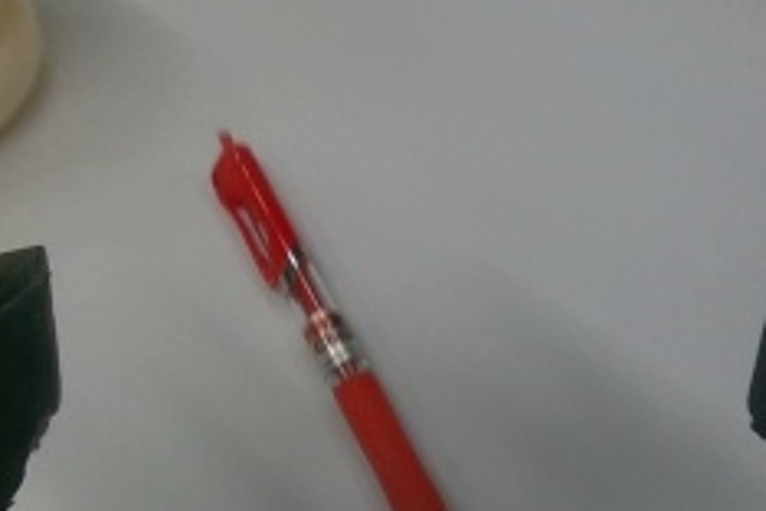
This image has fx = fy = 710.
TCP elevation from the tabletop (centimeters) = 7.8
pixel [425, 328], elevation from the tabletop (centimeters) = 0.0
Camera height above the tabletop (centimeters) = 17.3
